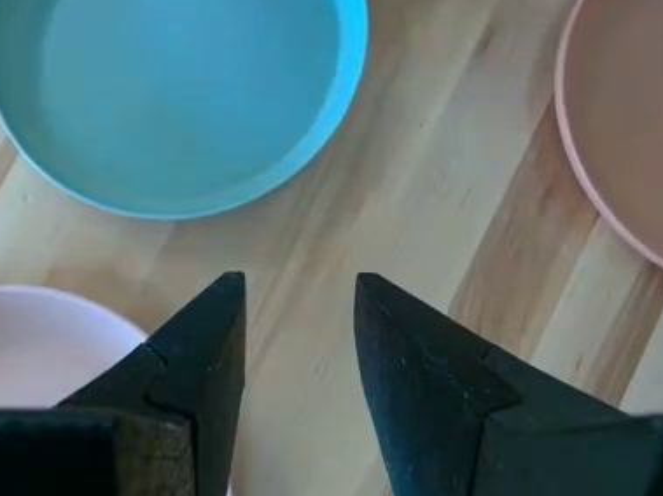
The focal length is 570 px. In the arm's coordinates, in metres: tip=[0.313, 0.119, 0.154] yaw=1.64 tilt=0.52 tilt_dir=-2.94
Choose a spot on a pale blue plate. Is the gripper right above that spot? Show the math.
Pale blue plate: at (175, 35)
Spot straight below the gripper: (304, 295)
Gap right in the picture ≈ -0.063 m
Gap up in the picture ≈ 0.132 m
Picture right, in the arm's axes = (cos(yaw), sin(yaw)) = (cos(1.64), sin(1.64)) = (-0.069, 0.998)
Picture up, in the arm's axes = (-sin(yaw), cos(yaw)) = (-0.998, -0.069)
Move = gap right * picture right + gap up * picture up = -0.063 * (-0.069, 0.998) + 0.132 * (-0.998, -0.069) = (-0.127, -0.072) m
New position = tip + move = (0.313, 0.119) + (-0.127, -0.072) = (0.186, 0.047) m
Distance to move = sqrt((-0.127)^2 + (-0.072)^2) = 0.146 m
Lined up (within 0.02 m)? 0.146 >= 0.02, so no
